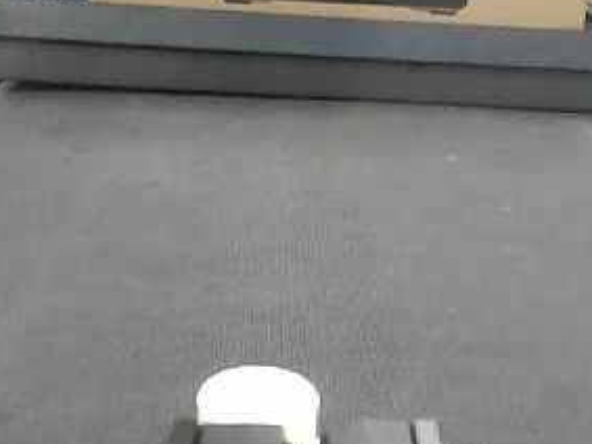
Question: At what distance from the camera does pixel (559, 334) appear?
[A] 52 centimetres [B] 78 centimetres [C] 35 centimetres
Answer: [A]

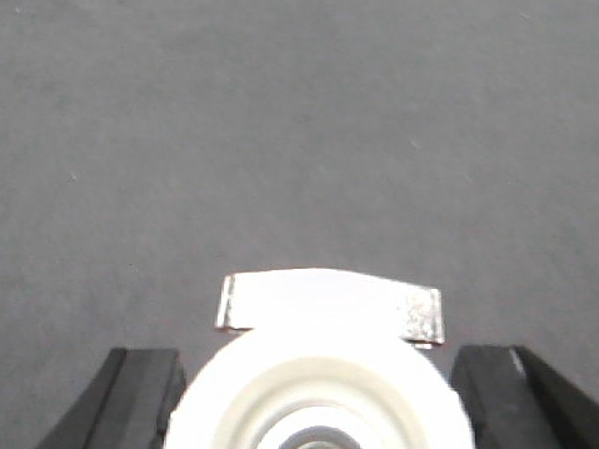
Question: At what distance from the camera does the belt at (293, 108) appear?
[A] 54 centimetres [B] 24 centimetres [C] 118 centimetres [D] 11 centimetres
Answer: [A]

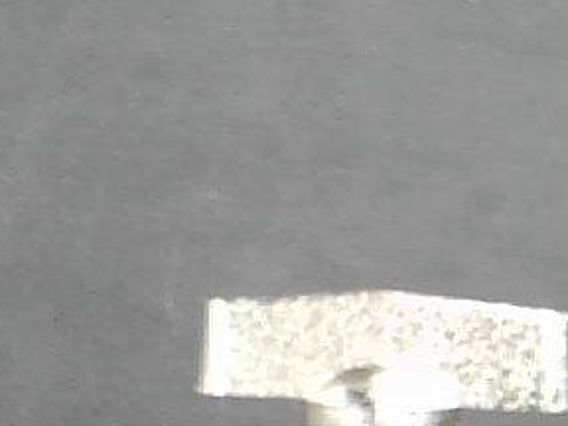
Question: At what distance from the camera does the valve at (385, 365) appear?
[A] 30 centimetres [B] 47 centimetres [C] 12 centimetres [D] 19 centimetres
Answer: [C]

